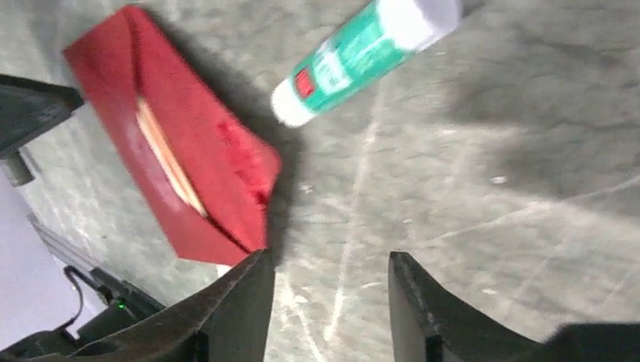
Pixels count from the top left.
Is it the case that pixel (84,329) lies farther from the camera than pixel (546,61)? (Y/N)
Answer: Y
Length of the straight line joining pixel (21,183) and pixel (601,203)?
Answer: 58.2 centimetres
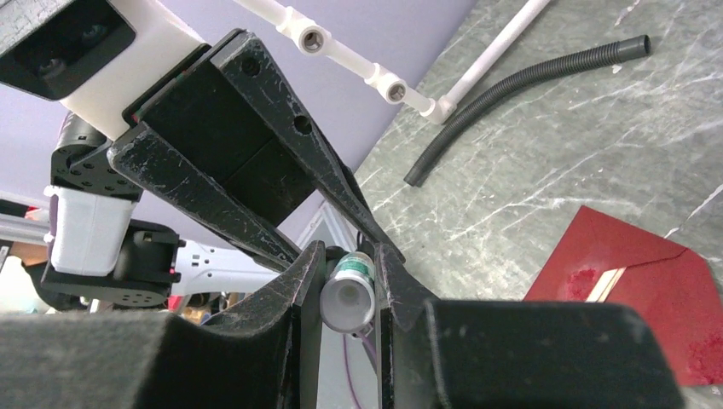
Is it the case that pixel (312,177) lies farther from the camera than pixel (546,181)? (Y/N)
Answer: N
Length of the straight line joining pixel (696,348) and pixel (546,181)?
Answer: 23.3 centimetres
